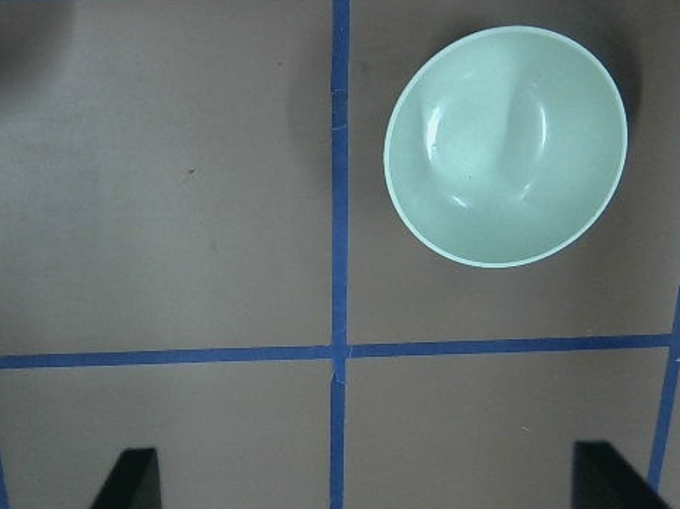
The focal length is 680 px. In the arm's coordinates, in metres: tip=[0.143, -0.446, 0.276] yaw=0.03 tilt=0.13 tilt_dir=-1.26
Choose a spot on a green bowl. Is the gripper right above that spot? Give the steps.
Green bowl: at (505, 149)
Going straight down, the gripper lands at: (314, 201)
Gap right in the picture ≈ 0.120 m
Gap up in the picture ≈ 0.032 m
Picture right, in the arm's axes = (cos(yaw), sin(yaw)) = (cos(0.03), sin(0.03)) = (1.000, 0.030)
Picture up, in the arm's axes = (-sin(yaw), cos(yaw)) = (-0.030, 1.000)
Move = gap right × picture right + gap up × picture up = 0.120 × (1.000, 0.030) + 0.032 × (-0.030, 1.000) = (0.119, 0.036) m
New position = tip + move = (0.143, -0.446) + (0.119, 0.036) = (0.262, -0.410) m
Distance to move = √(0.119² + 0.036²) = 0.124 m
Lined up (within 0.02 m)? 0.124 ≥ 0.02, so no
